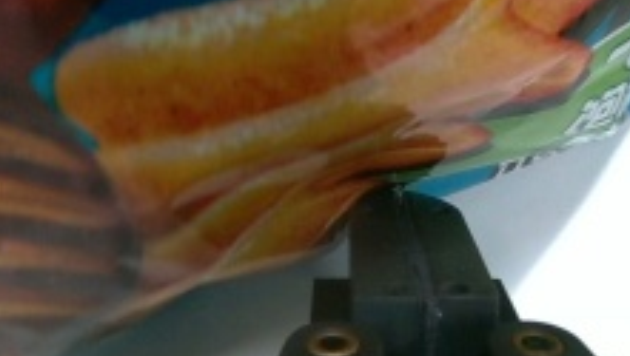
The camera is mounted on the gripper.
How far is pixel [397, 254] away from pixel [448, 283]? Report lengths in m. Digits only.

0.010

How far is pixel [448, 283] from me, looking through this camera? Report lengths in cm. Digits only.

8.1

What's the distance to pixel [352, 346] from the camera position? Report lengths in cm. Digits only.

7.2

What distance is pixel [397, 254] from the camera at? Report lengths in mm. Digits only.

89

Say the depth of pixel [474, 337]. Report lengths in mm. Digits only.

78

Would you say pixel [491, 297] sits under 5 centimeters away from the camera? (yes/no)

No

